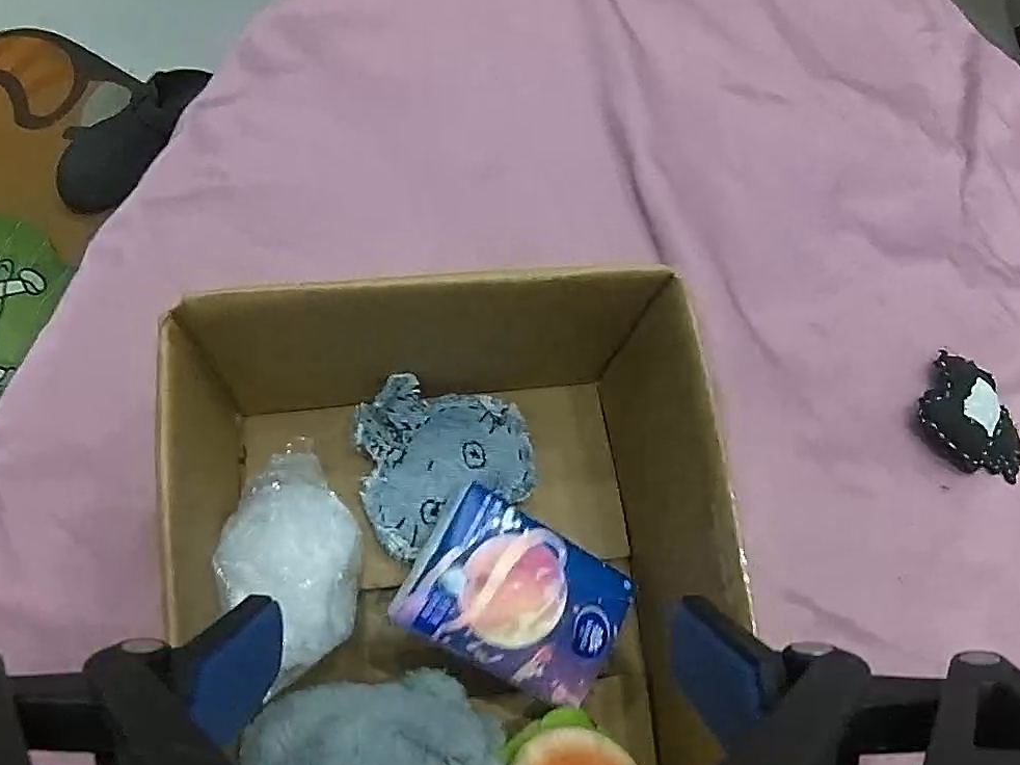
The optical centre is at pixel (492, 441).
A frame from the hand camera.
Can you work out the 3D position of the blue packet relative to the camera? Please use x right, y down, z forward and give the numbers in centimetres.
(0.6, 5.3, 24.4)
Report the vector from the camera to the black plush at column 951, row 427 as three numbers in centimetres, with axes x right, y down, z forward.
(22.0, 0.1, 31.4)
